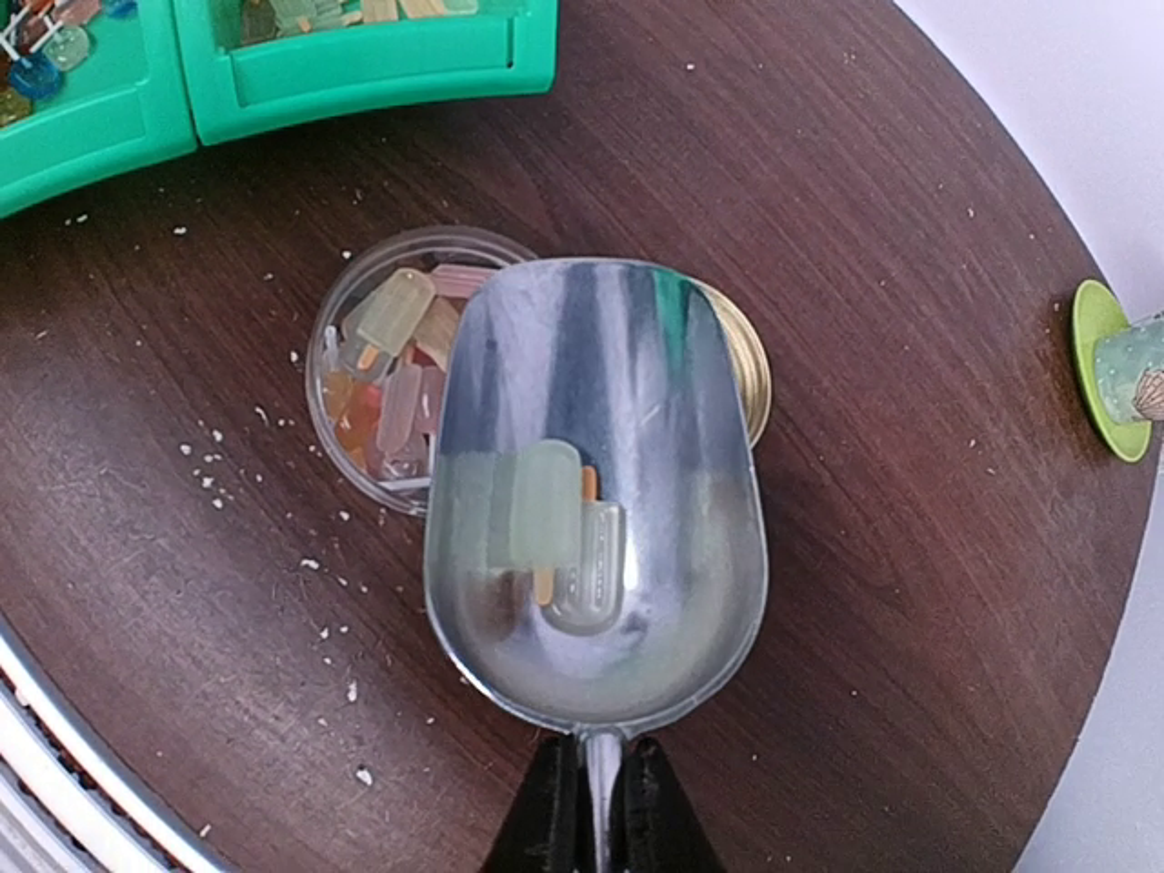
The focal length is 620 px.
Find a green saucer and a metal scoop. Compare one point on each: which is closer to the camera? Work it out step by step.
Green saucer: at (1097, 313), depth ≈ 38.7 cm
Metal scoop: at (601, 604), depth ≈ 11.7 cm
Comparison: 11.7 < 38.7
Closer: metal scoop
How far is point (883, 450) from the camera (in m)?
0.286
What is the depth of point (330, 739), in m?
0.186
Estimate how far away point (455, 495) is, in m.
0.109
